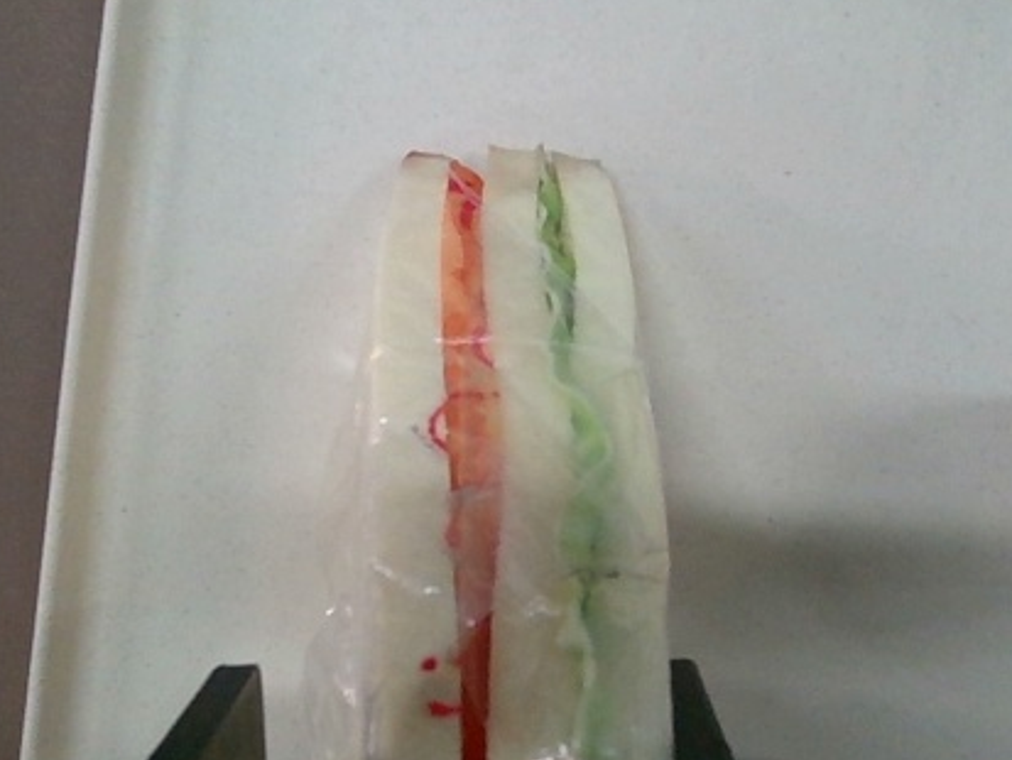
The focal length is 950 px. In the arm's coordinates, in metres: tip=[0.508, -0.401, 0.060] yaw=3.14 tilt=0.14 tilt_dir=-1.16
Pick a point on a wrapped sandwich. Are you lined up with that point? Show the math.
Wrapped sandwich: pixel (498, 533)
Going straight down, the gripper lands at: (446, 654)
Gap right in the picture ≈ 0.011 m
Gap up in the picture ≈ 0.027 m
Picture right, in the arm's axes = (cos(yaw), sin(yaw)) = (cos(3.14), sin(3.14)) = (-1.000, 0.002)
Picture up, in the arm's axes = (-sin(yaw), cos(yaw)) = (-0.002, -1.000)
Move = gap right * picture right + gap up * picture up = 0.011 * (-1.000, 0.002) + 0.027 * (-0.002, -1.000) = (-0.011, -0.027) m
New position = tip + move = (0.508, -0.401) + (-0.011, -0.027) = (0.497, -0.428) m
Distance to move = sqrt((-0.011)^2 + (-0.027)^2) = 0.029 m
Lined up (within 0.02 m)? 0.029 >= 0.02, so no
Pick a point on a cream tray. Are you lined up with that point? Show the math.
Cream tray: pixel (902, 118)
Going straight down, the gripper lands at: (446, 654)
Gap right in the picture ≈ 0.097 m
Gap up in the picture ≈ 0.100 m
Picture right, in the arm's axes = (cos(yaw), sin(yaw)) = (cos(3.14), sin(3.14)) = (-1.000, 0.002)
Picture up, in the arm's axes = (-sin(yaw), cos(yaw)) = (-0.002, -1.000)
Move = gap right * picture right + gap up * picture up = 0.097 * (-1.000, 0.002) + 0.100 * (-0.002, -1.000) = (-0.097, -0.100) m
New position = tip + move = (0.508, -0.401) + (-0.097, -0.100) = (0.411, -0.501) m
Distance to move = sqrt((-0.097)^2 + (-0.100)^2) = 0.139 m
Lined up (within 0.02 m)? 0.139 >= 0.02, so no
